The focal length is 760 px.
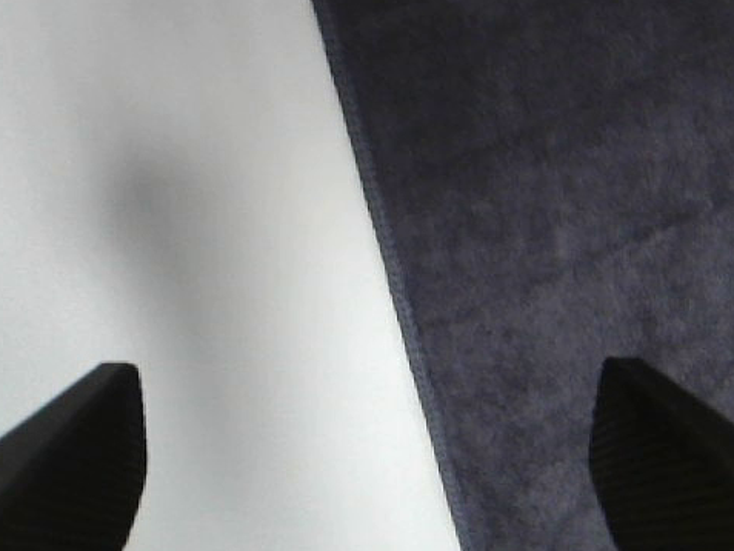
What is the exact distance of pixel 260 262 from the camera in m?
0.270

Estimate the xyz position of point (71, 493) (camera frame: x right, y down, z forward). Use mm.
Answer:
(-36, 26, 96)

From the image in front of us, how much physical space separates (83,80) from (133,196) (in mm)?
40

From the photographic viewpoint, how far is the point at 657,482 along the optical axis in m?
0.102

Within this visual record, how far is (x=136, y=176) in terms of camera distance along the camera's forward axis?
0.254 metres

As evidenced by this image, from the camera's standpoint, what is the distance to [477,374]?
0.298m

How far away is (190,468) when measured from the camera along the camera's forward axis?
0.922 ft

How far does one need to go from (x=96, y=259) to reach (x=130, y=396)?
0.514 feet

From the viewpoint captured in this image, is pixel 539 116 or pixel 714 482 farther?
pixel 539 116

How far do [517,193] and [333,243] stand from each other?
0.073 metres

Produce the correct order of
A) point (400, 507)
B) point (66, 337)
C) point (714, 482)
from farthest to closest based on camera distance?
point (400, 507) > point (66, 337) > point (714, 482)

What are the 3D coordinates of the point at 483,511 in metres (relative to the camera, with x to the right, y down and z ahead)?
(0.047, 0.093, 0.312)

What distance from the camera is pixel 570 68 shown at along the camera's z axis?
0.278 meters

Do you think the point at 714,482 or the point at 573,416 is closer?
the point at 714,482

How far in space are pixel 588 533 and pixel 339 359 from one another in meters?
0.133

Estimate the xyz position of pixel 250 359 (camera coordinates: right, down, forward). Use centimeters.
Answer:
(-4.2, 3.0, 27.7)

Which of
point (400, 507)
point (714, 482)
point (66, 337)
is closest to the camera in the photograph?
point (714, 482)

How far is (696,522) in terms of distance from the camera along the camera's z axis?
92 millimetres

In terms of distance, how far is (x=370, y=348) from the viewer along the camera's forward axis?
28.6cm

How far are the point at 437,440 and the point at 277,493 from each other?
6.4 cm

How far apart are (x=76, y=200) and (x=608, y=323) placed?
205 mm

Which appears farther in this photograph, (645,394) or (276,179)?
(276,179)

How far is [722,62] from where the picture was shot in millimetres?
292
